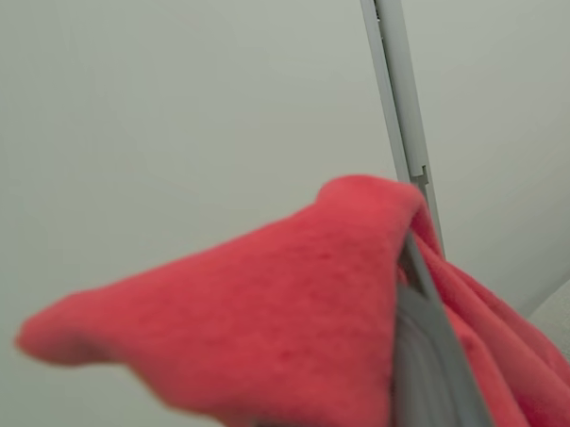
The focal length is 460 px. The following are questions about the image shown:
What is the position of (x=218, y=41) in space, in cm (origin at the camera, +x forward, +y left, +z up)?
(60.4, 8.2, 21.9)

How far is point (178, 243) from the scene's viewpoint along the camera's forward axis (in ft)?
2.034

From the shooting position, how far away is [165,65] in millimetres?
584

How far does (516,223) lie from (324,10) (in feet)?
1.946

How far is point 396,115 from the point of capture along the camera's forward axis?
29.32 inches

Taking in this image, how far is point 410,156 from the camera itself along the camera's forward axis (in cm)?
77.0

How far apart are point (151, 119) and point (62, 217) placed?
0.146 metres

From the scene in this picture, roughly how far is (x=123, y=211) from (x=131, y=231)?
0.026 metres

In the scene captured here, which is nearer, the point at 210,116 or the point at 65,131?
the point at 65,131

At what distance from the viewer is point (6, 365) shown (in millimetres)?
560

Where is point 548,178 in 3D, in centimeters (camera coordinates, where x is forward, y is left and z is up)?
(93.5, -58.5, 7.7)

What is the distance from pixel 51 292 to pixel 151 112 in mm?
230

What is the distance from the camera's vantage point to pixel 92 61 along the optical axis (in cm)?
55.2

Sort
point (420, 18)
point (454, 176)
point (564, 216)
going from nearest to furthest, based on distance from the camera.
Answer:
point (420, 18), point (454, 176), point (564, 216)

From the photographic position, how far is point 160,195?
0.603 metres

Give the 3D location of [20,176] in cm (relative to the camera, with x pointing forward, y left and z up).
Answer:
(54.2, 27.3, 4.0)

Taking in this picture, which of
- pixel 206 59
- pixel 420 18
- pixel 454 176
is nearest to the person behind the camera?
pixel 206 59

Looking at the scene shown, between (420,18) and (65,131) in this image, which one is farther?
(420,18)

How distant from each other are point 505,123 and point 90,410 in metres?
0.820

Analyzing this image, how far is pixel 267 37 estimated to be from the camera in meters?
0.629

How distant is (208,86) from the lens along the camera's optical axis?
1.994 ft

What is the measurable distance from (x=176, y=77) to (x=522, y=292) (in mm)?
818

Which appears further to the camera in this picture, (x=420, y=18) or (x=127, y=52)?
(x=420, y=18)
